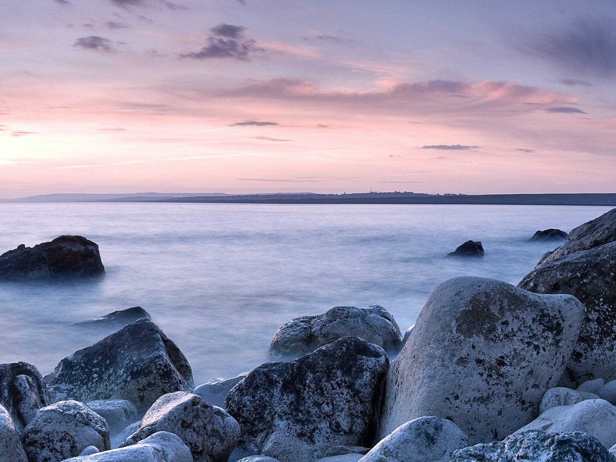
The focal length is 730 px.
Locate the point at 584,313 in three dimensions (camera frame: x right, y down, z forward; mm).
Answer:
(1881, 561, 4992)

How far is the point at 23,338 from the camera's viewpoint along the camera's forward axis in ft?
38.5

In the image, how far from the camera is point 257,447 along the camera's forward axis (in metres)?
5.03

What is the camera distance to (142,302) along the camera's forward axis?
15.5m

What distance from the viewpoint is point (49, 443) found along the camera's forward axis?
4.38m

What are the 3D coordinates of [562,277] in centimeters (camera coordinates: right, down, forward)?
(197, 36, 569)

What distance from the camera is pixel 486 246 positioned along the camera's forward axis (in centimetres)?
2575

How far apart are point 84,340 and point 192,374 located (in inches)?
129

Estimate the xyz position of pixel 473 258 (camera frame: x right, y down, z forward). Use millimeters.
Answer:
(4914, 813, 21832)

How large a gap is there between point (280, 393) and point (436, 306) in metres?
1.27

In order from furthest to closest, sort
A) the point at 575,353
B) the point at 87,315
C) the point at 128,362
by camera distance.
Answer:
the point at 87,315
the point at 128,362
the point at 575,353

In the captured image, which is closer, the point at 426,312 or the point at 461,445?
the point at 461,445

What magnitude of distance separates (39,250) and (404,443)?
47.3ft

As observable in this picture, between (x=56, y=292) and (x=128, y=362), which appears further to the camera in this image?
(x=56, y=292)

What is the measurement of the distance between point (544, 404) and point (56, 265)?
45.1 feet

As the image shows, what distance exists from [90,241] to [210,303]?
419 cm

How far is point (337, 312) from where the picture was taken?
28.6 feet

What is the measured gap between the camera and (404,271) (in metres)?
20.2

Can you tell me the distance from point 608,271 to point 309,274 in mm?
14429

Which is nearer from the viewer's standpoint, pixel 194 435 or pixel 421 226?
pixel 194 435

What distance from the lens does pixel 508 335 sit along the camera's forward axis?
180 inches

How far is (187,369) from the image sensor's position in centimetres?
757

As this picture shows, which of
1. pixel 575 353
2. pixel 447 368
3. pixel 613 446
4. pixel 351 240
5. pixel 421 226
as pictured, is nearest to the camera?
pixel 613 446
